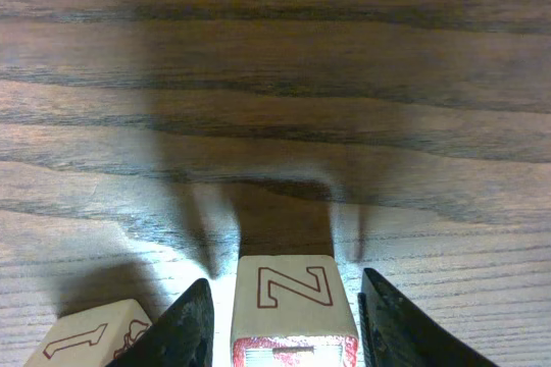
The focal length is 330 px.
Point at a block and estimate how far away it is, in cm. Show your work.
Position in the image: (293, 329)
Edge pixels: (234, 310), (350, 310)
Size in the image = 350 - 234 = 116 px
Physical size ≈ 2.9 cm
Distance from the camera = focal length * physical size / size in the image = 330 * 2.9 / 116 = 8.2 cm
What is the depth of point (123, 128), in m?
0.084
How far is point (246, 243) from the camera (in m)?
0.099
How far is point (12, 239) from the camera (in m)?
0.096
